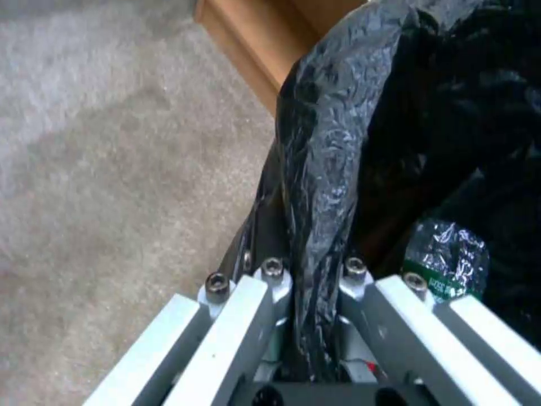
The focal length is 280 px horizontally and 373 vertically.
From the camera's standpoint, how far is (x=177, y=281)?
39.5 cm

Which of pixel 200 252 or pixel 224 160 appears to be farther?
pixel 224 160

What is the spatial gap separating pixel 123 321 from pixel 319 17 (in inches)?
30.08

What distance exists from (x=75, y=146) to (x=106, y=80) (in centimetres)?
11.6

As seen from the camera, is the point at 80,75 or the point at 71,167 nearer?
the point at 71,167

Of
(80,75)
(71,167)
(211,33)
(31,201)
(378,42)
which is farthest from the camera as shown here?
(211,33)

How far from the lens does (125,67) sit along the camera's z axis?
49.0 cm

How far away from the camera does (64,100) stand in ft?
1.336

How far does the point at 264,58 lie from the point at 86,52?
0.338 m

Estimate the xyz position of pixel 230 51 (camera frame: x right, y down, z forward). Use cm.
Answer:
(-9.2, -26.4, 64.2)

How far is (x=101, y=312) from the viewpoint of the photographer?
332 millimetres

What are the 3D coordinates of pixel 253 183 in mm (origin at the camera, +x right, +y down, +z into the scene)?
(-31, -27, 544)

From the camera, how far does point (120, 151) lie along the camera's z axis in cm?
42.3

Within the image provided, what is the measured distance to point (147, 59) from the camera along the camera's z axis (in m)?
0.523

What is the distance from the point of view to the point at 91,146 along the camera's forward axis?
403 mm

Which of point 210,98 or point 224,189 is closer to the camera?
point 224,189

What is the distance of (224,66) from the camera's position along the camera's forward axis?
0.634m

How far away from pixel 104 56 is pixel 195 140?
0.186m

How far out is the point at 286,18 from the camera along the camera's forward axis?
744mm

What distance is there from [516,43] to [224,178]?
429 mm

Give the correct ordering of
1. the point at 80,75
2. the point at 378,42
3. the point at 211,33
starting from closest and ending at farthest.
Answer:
the point at 378,42, the point at 80,75, the point at 211,33

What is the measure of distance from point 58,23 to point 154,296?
0.382m

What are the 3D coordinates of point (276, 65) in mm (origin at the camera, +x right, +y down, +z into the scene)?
(15, -233, 626)
